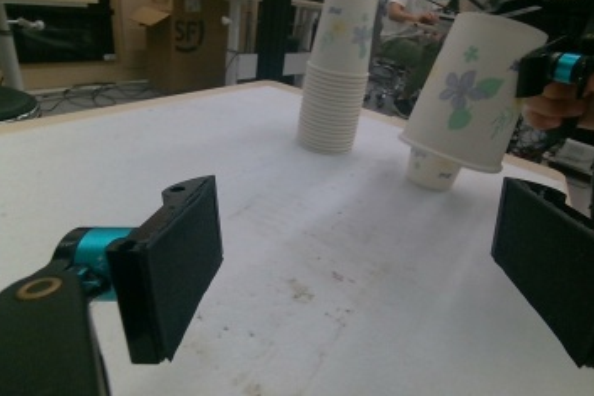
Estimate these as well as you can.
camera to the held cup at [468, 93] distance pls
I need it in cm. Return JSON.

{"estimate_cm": 20.6}

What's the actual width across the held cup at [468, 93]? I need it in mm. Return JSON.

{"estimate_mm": 53}

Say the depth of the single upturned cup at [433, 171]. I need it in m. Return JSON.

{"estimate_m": 0.386}

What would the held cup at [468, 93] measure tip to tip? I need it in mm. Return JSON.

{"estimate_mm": 82}

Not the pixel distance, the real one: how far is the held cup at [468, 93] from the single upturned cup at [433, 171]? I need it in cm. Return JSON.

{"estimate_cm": 18.5}

